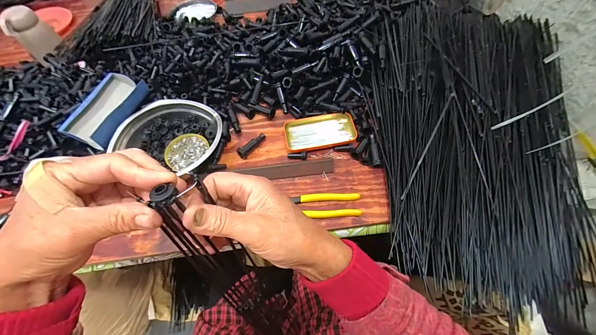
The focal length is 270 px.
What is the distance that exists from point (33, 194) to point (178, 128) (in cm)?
40.2

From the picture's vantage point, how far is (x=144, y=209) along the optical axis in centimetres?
19.3

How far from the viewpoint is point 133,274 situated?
0.992 metres

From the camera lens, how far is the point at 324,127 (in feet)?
1.879

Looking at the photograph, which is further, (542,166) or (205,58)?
(205,58)

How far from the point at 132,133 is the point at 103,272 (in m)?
0.598

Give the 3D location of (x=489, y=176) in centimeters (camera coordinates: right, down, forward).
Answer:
(33.2, 1.5, 46.0)

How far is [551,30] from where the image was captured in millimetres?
571

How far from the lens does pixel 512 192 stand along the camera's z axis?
0.446 m

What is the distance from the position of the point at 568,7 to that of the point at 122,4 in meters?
1.103

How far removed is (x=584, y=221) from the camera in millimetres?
472

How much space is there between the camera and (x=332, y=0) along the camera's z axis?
0.802 meters

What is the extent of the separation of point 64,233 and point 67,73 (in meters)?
0.683

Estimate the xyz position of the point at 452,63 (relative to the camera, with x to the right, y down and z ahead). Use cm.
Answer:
(31.8, -21.5, 54.8)

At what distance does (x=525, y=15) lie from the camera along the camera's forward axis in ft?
2.015

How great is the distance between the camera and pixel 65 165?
18.7 cm

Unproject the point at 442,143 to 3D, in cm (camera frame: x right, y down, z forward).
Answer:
(26.4, -4.5, 48.8)

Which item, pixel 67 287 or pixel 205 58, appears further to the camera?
pixel 205 58

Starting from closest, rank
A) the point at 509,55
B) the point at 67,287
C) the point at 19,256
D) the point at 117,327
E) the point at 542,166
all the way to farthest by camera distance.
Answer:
the point at 19,256, the point at 67,287, the point at 542,166, the point at 509,55, the point at 117,327

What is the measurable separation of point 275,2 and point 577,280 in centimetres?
98.6

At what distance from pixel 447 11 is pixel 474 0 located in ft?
0.538

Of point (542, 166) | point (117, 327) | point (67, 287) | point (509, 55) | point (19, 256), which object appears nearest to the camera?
point (19, 256)

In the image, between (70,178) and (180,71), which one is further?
(180,71)
